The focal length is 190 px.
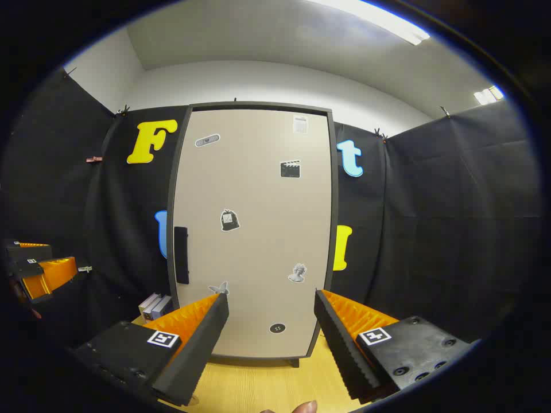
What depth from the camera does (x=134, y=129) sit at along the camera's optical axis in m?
0.775

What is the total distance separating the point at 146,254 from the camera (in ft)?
2.463

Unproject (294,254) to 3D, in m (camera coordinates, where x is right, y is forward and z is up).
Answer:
(0.041, 0.382, -0.118)

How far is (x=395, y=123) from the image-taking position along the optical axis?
134.6 cm

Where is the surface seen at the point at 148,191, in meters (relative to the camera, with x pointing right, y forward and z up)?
(-0.650, 0.786, 0.091)

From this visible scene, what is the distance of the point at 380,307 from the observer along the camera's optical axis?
2.720 feet

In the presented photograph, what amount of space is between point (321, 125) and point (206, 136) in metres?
0.285

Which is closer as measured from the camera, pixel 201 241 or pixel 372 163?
pixel 201 241

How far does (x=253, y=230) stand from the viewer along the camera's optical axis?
1.254 feet

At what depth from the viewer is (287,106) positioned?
0.409 metres

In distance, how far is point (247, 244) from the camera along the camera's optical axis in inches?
14.91

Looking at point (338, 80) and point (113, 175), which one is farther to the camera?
point (338, 80)

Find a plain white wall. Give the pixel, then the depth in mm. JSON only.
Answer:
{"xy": [255, 80], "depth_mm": 1140}

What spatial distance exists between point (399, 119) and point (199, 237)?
6.839 ft

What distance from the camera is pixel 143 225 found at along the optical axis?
2.495 feet

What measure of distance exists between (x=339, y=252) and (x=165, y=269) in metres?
0.940

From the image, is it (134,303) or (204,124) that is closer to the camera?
(204,124)

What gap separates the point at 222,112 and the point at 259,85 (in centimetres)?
108.3
